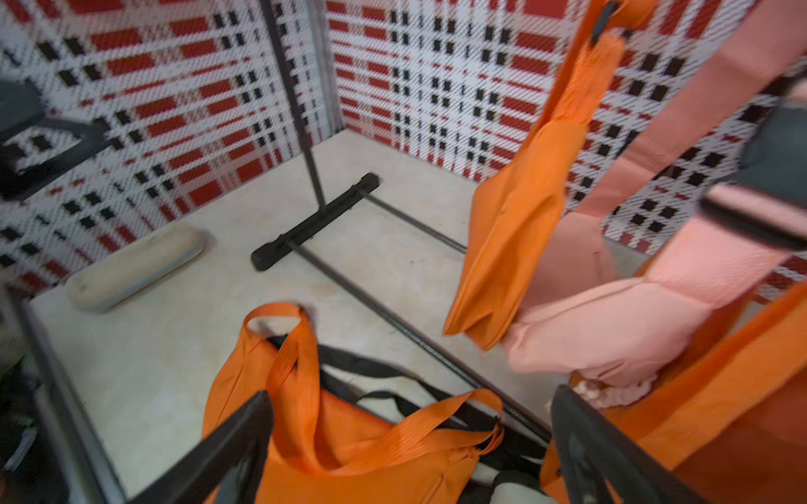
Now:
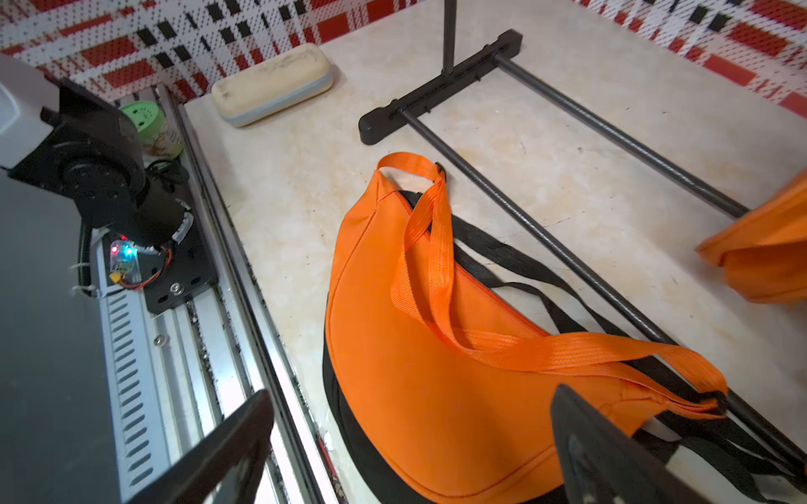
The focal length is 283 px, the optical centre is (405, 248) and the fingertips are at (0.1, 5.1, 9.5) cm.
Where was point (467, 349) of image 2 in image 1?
[331, 469]
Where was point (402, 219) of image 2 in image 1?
[267, 366]
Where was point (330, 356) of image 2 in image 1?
out of view
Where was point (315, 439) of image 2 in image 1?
out of view
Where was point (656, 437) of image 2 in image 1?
[481, 483]
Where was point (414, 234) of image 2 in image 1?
[279, 377]
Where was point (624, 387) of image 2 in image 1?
[449, 454]
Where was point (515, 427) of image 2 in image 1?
out of view
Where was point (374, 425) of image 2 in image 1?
out of view
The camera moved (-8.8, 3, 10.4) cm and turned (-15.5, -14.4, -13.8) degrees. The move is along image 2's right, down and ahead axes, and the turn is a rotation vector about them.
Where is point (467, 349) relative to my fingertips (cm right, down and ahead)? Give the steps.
Match in image 1: (331, 469)
Lens distortion: small
With the camera's turn undone = (331, 469) rotated by (15.5, 14.4, 13.8) degrees = (376, 348)
Disparity in x = 376 − 467 = -91 px
Pixels from centre = 376 − 405 = -29 px
Depth = (focal length × move right − pixels from centre × move ahead) ÷ disparity = (283 × (-8.8) − (-29) × 10.4) ÷ (-91) = (-2490.4 − (-301.6)) ÷ (-91) = -2188.8 ÷ (-91) = 24.1 cm
Right of the camera ≈ 5.2 cm
Down from the camera ≈ 8.0 cm
From the fingertips = (right, down, depth) − fingertips = (5.2, 8.0, 24.1) − (0.1, 5.1, 9.5) = (5.1, 2.9, 14.6) cm
Between the fingers? no
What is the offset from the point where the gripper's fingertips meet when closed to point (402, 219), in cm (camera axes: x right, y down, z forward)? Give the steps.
Match in image 1: (267, 366)
Lens distortion: small
With the camera's turn undone = (267, 366) rotated by (15.5, 14.4, 13.8) degrees = (340, 255)
Disparity in x = 340 − 402 = -62 px
Pixels from centre = 340 − 405 = -65 px
Depth = (focal length × move right − pixels from centre × move ahead) ÷ disparity = (283 × (-8.8) − (-65) × 10.4) ÷ (-62) = (-2490.4 − (-676)) ÷ (-62) = -1814.4 ÷ (-62) = 29.3 cm
Right of the camera ≈ -0.4 cm
Down from the camera ≈ -2.8 cm
From the fingertips = (right, down, depth) − fingertips = (-0.4, -2.8, 29.3) − (0.1, 5.1, 9.5) = (-0.5, -7.9, 19.8) cm
Between the fingers? no
